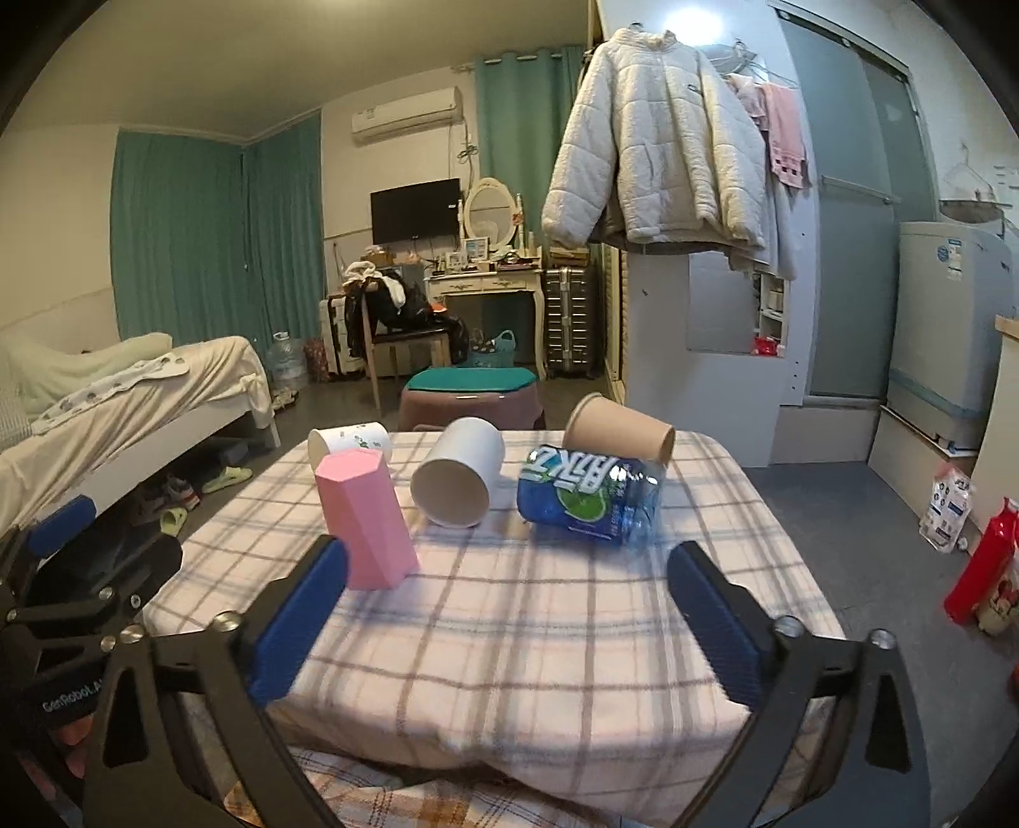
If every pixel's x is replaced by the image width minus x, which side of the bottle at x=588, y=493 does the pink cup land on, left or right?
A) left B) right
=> B)
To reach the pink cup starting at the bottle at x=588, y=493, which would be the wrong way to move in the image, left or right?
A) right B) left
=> A)
